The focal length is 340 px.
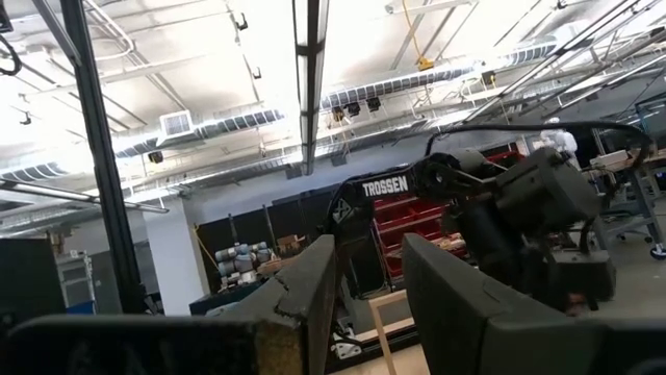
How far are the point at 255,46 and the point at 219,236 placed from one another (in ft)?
7.652

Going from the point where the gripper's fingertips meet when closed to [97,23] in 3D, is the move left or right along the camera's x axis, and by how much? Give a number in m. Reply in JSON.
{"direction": "left", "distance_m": 1.722}

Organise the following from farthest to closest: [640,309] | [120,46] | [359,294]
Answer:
[359,294], [120,46], [640,309]

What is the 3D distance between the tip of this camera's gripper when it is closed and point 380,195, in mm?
375

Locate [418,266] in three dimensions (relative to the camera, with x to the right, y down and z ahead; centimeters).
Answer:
(2.2, 2.0, 8.8)

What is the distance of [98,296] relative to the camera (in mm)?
3718

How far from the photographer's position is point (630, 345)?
34 millimetres

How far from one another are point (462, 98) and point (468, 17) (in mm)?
1508

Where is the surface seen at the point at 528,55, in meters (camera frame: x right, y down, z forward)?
(2.246, -1.548, 3.843)

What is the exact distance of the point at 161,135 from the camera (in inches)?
139.71

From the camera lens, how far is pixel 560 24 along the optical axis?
12.515 feet

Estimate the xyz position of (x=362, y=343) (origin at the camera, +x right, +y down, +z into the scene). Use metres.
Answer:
(0.067, 0.362, 0.786)

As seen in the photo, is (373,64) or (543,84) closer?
(373,64)

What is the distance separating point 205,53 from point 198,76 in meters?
0.338

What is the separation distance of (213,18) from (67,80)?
1.349 m

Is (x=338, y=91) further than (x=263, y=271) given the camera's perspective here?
Yes

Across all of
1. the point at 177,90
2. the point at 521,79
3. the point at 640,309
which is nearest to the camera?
the point at 640,309

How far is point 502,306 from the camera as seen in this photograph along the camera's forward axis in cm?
6.0

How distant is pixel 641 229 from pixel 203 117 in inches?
199.73

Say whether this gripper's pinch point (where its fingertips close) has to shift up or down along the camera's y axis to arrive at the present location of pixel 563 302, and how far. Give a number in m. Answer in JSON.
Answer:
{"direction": "down", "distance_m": 0.091}

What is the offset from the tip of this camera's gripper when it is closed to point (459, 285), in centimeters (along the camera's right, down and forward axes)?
(1.5, 0.1, -4.0)

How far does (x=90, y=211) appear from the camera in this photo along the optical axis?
4258mm

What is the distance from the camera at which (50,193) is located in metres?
3.596

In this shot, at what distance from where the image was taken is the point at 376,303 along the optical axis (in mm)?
542

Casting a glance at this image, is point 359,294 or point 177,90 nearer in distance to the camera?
point 177,90

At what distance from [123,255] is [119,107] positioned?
3287 mm

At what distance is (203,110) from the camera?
12.301 ft
